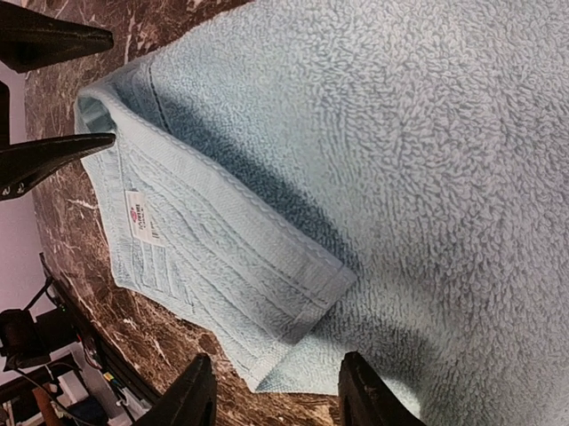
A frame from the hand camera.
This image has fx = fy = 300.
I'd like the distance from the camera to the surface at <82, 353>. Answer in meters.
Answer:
0.474 meters
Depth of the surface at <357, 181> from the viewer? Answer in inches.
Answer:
3.1 inches
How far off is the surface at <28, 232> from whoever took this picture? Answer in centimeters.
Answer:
47.6 centimeters
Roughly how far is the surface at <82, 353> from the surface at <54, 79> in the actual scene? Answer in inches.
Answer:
19.6 inches
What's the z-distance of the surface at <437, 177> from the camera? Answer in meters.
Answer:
0.062 meters
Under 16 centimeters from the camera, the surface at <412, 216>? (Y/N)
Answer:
Y
